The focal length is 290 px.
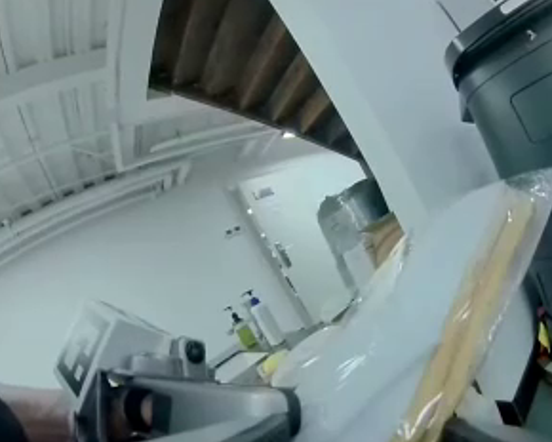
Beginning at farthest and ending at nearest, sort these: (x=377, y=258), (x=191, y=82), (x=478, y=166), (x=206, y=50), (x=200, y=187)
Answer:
1. (x=200, y=187)
2. (x=191, y=82)
3. (x=206, y=50)
4. (x=377, y=258)
5. (x=478, y=166)

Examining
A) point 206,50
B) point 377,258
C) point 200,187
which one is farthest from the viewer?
point 200,187

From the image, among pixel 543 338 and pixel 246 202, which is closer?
pixel 543 338

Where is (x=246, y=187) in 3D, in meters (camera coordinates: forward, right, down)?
(3.839, -0.375, -0.421)

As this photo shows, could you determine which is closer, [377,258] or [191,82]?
[377,258]

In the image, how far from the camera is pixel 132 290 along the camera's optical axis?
2.939 m

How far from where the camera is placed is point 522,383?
0.543m

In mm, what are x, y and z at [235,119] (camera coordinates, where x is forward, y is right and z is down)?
(3199, -455, -1078)

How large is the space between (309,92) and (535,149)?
207.4 centimetres

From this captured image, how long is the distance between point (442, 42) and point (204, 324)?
3056mm

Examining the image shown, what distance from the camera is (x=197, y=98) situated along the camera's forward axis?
230.1 centimetres

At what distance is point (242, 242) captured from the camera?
139.03 inches

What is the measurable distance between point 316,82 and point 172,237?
7.105 feet

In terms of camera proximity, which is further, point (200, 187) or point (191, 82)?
point (200, 187)

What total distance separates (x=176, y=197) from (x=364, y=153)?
3102 millimetres

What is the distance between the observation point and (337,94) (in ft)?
2.426

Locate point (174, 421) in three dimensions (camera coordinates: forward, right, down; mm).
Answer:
(123, -56, 93)

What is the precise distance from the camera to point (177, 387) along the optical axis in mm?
131

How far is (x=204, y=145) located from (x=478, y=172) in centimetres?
277.4

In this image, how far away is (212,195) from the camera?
365.8 cm

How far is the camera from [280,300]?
11.049 ft

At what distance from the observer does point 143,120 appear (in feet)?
7.831

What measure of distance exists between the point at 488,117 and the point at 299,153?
3830 millimetres
